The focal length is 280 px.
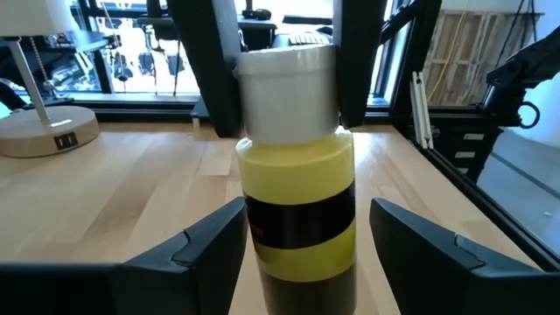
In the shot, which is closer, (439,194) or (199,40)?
(199,40)

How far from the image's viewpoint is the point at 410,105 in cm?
56.9

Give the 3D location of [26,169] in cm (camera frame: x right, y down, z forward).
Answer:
(-36.1, 1.3, 39.5)

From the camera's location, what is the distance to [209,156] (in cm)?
45.3

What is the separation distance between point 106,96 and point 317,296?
0.70 meters

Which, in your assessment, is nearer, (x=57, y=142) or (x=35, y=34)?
(x=35, y=34)

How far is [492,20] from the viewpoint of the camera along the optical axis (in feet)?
9.50

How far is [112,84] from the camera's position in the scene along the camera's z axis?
6.438 ft

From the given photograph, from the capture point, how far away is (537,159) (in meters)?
2.33

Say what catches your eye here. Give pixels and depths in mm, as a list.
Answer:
- yellow paint bottle (297, 192): 71 mm

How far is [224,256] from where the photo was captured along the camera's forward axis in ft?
0.25

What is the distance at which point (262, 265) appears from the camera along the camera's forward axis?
0.09 meters

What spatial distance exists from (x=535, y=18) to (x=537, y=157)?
1.62 meters

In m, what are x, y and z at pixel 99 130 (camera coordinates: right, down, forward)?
(-0.333, -0.054, 0.510)

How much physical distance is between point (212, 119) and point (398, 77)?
0.57 m

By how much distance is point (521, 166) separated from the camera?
7.249 feet

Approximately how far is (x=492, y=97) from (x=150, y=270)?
76.0cm

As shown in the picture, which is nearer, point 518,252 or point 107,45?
point 518,252
